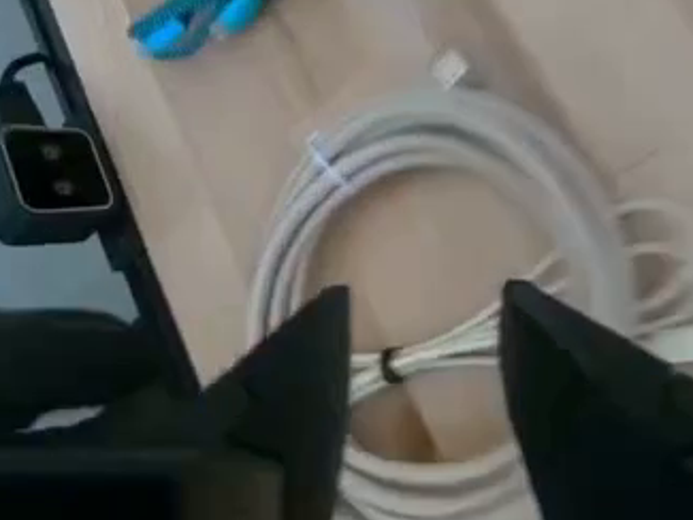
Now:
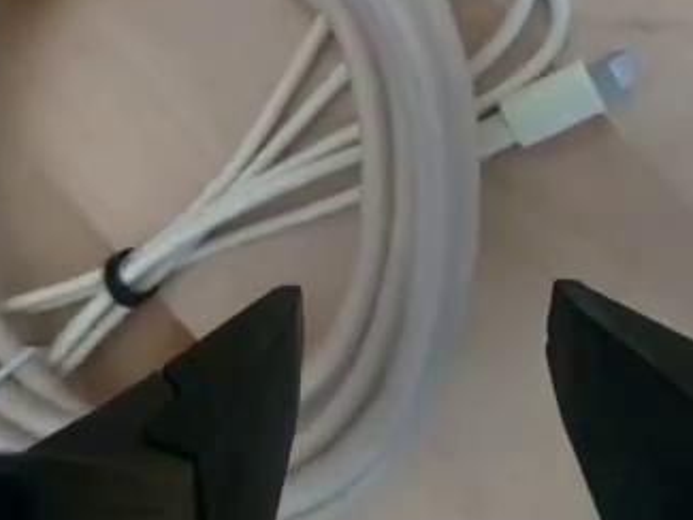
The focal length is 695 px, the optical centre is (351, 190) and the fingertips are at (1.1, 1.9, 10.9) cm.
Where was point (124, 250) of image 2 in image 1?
[395, 347]
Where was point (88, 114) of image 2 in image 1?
[395, 262]
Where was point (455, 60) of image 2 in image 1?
[628, 302]
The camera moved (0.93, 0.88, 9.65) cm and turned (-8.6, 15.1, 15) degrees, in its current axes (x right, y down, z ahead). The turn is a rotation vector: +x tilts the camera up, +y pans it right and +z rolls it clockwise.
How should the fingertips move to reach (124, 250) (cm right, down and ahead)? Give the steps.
In image 1: (395, 347)
Lens distortion: small
Without the rotation = (395, 347) rotated by (8.6, -15.1, -15) degrees = (238, 249)
Shift in x = 238 - 124 = 114 px
Pixels from centre = 238 - 351 = -113 px
Depth = (focal length × move right - pixels from centre × move ahead) / shift = (695 × 0.93 - (-113) × 9.65) / 114 = (646.35 - (-1090.45)) / 114 = 1736.8 / 114 = 15.2 cm
Right of the camera = (x - centre x) × depth / focal length = (124 - 351) × 15.2 / 695 = -5.0 cm
Down from the camera = (y - centre y) × depth / focal length = (250 - 190) × 15.2 / 695 = 1.3 cm
Offset = (right, down, depth) - fingertips = (-5.0, 1.3, 15.2) - (1.1, 1.9, 10.9) = (-6.1, -0.6, 4.3) cm
Between the fingers? no
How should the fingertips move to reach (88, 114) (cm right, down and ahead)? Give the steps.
In image 1: (395, 262)
Lens distortion: small
Without the rotation = (395, 262) rotated by (8.6, -15.1, -15) degrees = (216, 169)
Shift in x = 216 - 88 = 128 px
Pixels from centre = 216 - 351 = -135 px
Depth = (focal length × move right - pixels from centre × move ahead) / shift = (695 × 0.93 - (-135) × 9.65) / 128 = (646.35 - (-1302.75)) / 128 = 1949.1 / 128 = 15.2 cm
Right of the camera = (x - centre x) × depth / focal length = (88 - 351) × 15.2 / 695 = -5.8 cm
Down from the camera = (y - centre y) × depth / focal length = (114 - 190) × 15.2 / 695 = -1.7 cm
Offset = (right, down, depth) - fingertips = (-5.8, -1.7, 15.2) - (1.1, 1.9, 10.9) = (-6.9, -3.6, 4.3) cm
Between the fingers? no
